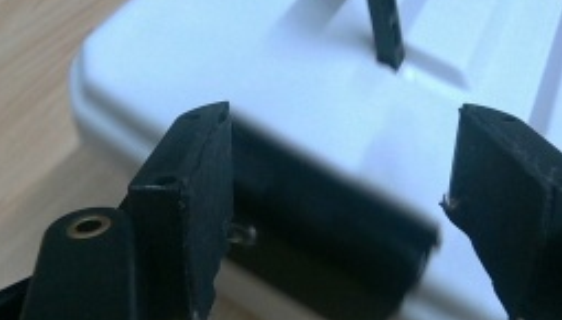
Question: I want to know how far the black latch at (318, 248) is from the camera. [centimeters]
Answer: 13.0 centimeters

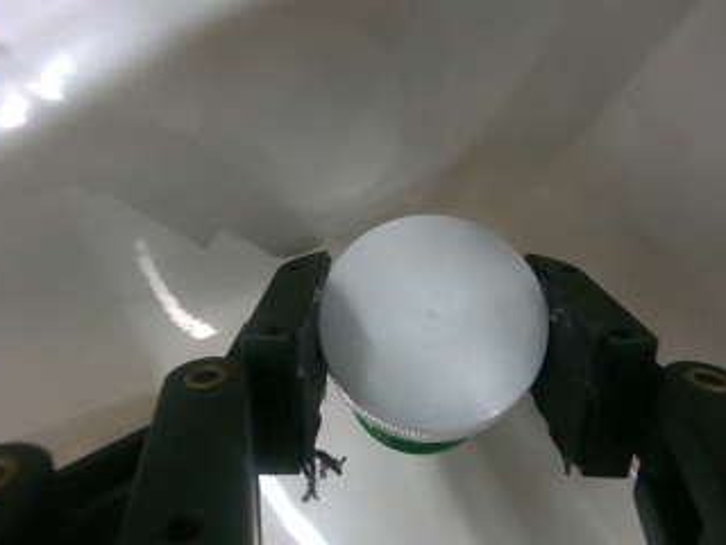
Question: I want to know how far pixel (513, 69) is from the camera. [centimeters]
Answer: 16.3 centimeters

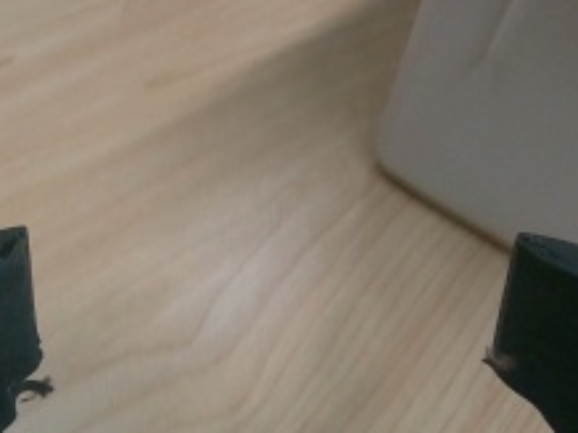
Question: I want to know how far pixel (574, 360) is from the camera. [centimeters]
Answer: 8.5 centimeters

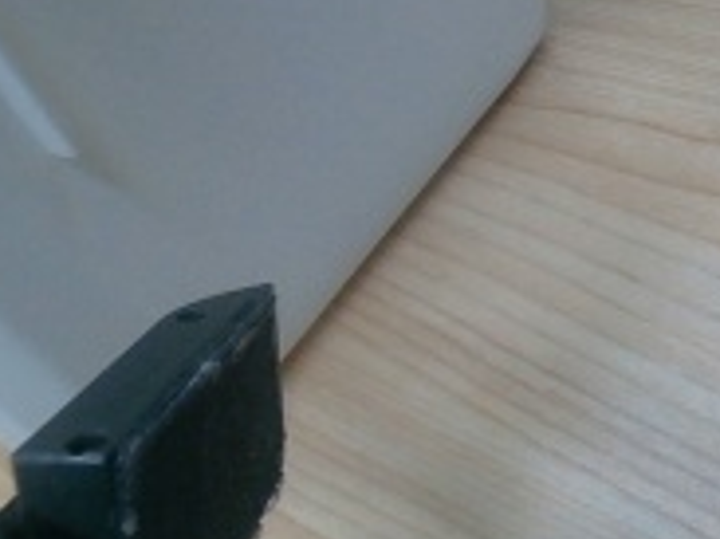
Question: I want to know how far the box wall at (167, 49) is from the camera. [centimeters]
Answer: 13.6 centimeters

